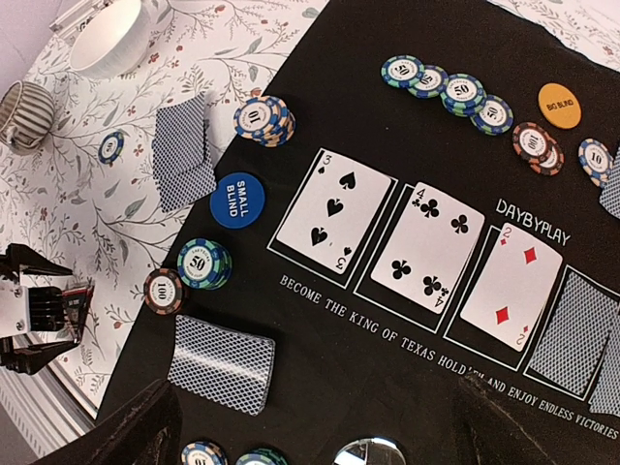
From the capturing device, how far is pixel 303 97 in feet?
0.936

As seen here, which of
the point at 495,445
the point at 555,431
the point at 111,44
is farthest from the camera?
the point at 111,44

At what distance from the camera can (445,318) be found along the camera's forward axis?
0.226 meters

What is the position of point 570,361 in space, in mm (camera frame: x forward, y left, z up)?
(193, -206, -104)

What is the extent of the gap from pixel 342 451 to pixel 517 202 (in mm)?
242

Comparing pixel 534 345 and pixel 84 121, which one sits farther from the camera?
pixel 84 121

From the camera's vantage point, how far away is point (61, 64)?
0.408 m

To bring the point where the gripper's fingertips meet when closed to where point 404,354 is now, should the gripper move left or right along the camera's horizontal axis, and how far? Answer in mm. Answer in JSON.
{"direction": "right", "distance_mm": 67}

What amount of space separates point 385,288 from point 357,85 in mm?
179

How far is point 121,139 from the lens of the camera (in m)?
0.324

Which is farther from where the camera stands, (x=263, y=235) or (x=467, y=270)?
(x=263, y=235)

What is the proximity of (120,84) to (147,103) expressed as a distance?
0.075m

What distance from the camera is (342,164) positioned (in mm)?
264

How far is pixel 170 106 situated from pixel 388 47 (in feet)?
0.760

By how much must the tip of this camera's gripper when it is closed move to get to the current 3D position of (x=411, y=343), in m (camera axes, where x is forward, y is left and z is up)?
(0.134, -0.072, -0.031)

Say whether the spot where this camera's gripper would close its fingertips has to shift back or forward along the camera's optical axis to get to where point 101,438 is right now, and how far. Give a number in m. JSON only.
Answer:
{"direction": "back", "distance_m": 0.037}

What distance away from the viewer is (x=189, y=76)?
326 mm

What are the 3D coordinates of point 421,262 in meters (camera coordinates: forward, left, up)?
(0.237, -0.082, -0.023)

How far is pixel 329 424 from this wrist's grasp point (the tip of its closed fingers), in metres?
0.164

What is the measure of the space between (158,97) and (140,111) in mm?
27

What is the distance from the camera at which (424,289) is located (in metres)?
0.232

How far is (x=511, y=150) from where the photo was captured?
24.0 centimetres

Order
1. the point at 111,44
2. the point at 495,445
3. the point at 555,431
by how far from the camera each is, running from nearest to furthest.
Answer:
the point at 495,445 → the point at 555,431 → the point at 111,44

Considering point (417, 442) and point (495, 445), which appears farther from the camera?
point (417, 442)

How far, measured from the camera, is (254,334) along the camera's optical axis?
0.827 ft

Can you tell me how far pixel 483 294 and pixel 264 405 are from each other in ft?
0.627

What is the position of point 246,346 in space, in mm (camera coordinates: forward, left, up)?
(235, 49, -87)
